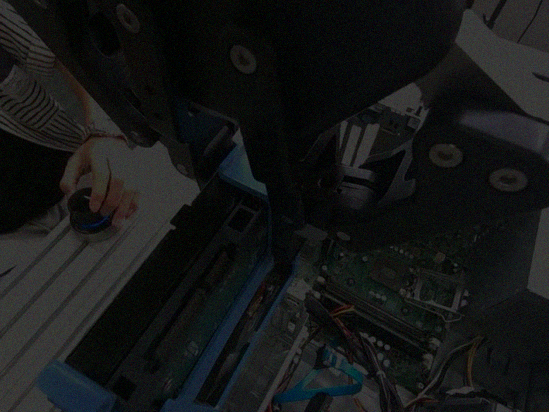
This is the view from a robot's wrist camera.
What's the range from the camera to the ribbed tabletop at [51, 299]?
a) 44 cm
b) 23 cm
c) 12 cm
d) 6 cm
a
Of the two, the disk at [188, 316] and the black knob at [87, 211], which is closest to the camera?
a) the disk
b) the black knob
a
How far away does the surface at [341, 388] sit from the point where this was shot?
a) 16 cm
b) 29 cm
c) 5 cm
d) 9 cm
b
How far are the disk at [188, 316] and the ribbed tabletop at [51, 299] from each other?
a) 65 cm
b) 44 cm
b
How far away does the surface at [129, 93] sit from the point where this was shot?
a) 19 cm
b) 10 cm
b
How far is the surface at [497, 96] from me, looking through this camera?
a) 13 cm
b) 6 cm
b
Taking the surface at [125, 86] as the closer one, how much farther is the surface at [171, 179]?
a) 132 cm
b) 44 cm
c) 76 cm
b
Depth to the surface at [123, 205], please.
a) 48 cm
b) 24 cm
a
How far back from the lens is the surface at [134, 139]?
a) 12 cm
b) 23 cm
a
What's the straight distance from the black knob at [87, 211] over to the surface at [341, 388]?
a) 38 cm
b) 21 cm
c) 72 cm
a
